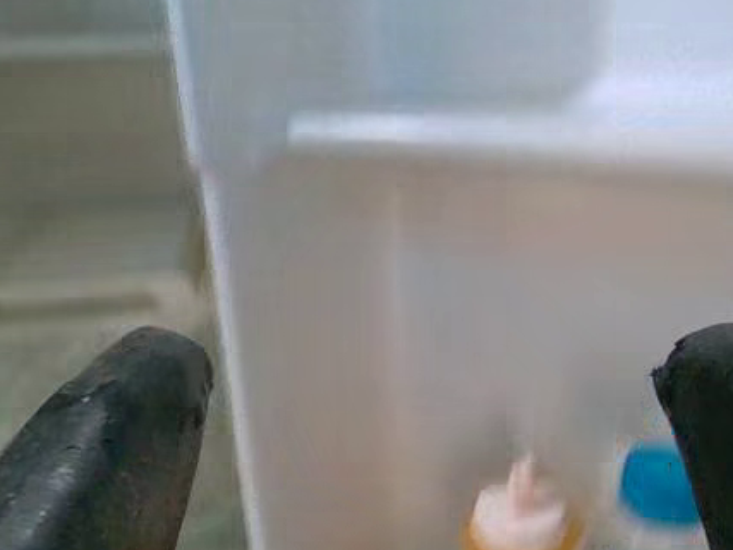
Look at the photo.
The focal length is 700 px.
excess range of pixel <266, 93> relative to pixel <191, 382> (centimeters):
13.5
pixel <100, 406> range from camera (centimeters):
7.1
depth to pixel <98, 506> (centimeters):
6.3
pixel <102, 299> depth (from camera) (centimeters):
46.1
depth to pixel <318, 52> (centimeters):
23.4
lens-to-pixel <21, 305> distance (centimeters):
45.5
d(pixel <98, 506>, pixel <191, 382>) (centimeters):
3.2
